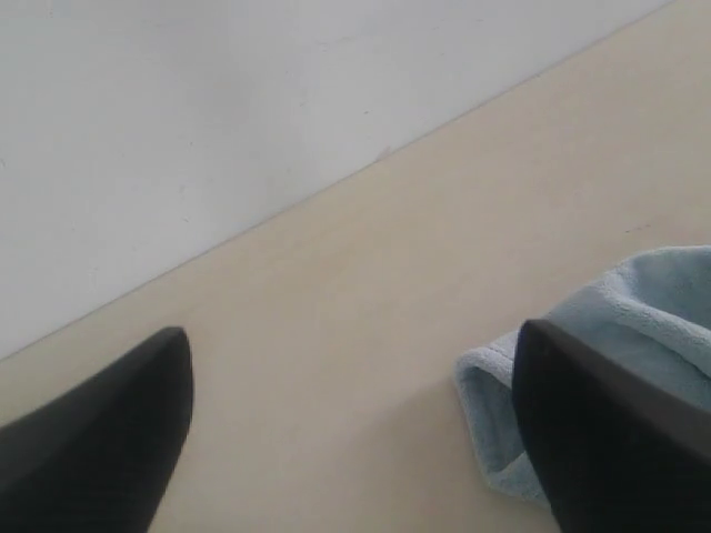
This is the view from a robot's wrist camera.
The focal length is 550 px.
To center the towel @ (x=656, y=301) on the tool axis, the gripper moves 207 mm to the right and 101 mm down.
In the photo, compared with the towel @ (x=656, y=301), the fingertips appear lower.
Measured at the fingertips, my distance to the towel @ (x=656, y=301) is 334 mm.
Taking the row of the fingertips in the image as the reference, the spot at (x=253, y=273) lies above it.
